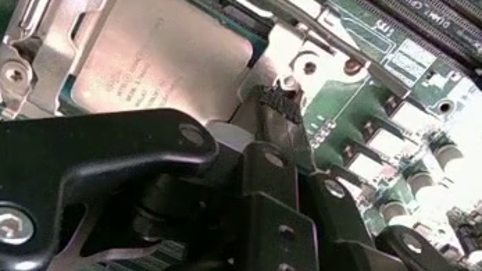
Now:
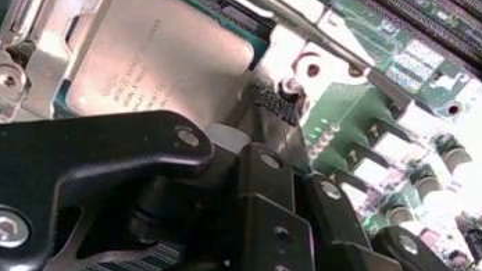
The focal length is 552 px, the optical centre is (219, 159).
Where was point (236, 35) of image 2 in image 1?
[236, 34]
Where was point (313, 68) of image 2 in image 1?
[309, 66]
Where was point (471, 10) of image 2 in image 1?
[462, 11]
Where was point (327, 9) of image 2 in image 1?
[324, 9]
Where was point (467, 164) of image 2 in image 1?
[458, 160]
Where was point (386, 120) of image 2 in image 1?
[381, 117]
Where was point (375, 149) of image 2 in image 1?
[369, 145]
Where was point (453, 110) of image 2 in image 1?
[445, 108]
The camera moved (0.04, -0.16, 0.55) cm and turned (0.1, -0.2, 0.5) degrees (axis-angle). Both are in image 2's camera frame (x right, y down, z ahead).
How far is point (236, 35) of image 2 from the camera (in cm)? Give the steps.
Same point in image 1: (236, 34)
Lens distortion: small
Without the rotation = (236, 34) rotated by (-0.1, 0.2, -0.5) degrees = (237, 35)
Parallax in x = 237 - 236 = 1 px, too small to triangulate
Depth: about 14.2 cm
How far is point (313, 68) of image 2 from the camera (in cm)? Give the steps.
Same point in image 1: (309, 66)
Lens distortion: small
Without the rotation = (309, 66) rotated by (-0.1, 0.2, -0.5) degrees = (310, 66)
Parallax in x = 310 - 313 = -3 px, too small to triangulate
Depth: about 14.9 cm
